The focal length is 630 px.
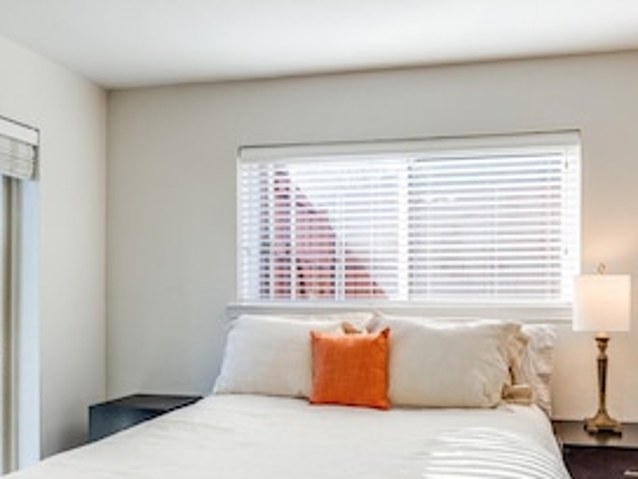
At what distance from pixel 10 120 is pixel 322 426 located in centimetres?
217

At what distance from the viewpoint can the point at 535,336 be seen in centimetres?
291

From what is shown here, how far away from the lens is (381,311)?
11.0 ft

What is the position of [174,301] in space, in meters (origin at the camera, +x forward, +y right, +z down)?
(3.73, -0.83, 0.38)

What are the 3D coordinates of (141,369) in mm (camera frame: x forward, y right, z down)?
(3745, -1035, 787)

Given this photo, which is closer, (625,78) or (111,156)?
(625,78)

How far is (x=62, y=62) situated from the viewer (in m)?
3.53

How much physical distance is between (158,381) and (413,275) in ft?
5.35

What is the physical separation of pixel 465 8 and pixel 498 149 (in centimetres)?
81

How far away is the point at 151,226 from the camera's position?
3.81 meters

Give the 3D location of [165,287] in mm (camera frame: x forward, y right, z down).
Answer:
(3759, -890, 300)

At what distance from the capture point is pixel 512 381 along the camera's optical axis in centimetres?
276

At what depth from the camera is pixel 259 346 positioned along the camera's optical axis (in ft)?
9.71

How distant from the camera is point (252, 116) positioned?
3.68 m

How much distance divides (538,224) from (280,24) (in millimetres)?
1606

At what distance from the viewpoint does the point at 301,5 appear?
108 inches

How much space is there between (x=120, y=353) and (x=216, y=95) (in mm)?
1622

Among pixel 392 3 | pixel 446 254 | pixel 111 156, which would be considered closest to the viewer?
pixel 392 3

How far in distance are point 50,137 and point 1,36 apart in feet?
1.70

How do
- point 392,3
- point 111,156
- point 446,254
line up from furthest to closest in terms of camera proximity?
point 111,156
point 446,254
point 392,3

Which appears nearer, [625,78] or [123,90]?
[625,78]

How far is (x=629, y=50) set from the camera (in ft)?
10.2

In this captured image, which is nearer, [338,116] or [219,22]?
[219,22]
